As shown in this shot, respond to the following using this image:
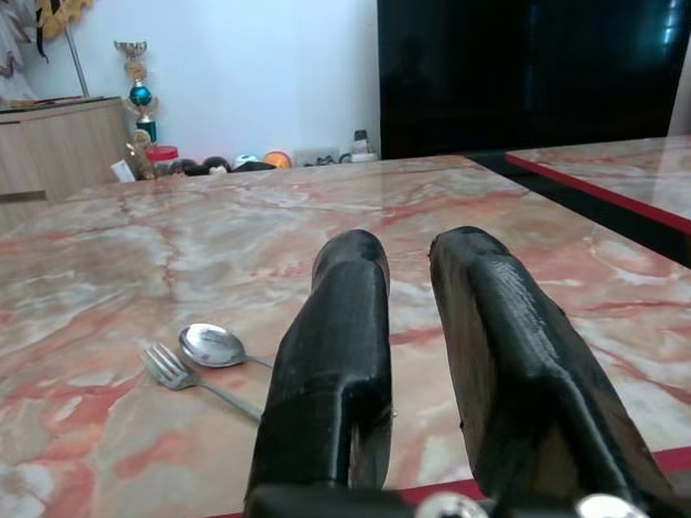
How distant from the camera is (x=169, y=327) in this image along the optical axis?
1.326 ft

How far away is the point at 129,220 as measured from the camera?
734 mm

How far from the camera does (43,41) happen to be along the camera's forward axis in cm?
135.8

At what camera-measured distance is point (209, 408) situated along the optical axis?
0.994ft

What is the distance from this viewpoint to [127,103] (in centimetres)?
145.3

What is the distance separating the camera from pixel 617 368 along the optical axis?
12.40 inches

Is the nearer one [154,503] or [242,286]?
[154,503]

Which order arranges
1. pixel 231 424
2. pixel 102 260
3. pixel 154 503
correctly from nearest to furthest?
1. pixel 154 503
2. pixel 231 424
3. pixel 102 260

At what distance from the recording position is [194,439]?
27.7cm

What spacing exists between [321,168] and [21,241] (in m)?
0.585

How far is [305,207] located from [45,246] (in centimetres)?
38.7

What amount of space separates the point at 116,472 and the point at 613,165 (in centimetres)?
96.4

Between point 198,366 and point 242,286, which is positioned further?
point 242,286

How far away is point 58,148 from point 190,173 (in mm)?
440

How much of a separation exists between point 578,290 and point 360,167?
25.65 inches

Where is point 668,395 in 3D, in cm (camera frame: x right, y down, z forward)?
(21.1, 8.9, 28.7)

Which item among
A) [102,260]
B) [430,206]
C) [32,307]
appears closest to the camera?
[32,307]

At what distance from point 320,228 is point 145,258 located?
0.769ft

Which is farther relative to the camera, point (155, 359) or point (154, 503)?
point (155, 359)

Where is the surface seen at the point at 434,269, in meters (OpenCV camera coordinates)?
(0.020, 0.002, 0.101)

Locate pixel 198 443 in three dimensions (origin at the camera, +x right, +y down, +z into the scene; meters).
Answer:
(-0.091, 0.115, 0.274)

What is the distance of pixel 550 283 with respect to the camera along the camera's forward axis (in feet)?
1.440

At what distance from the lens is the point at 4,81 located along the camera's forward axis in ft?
3.832
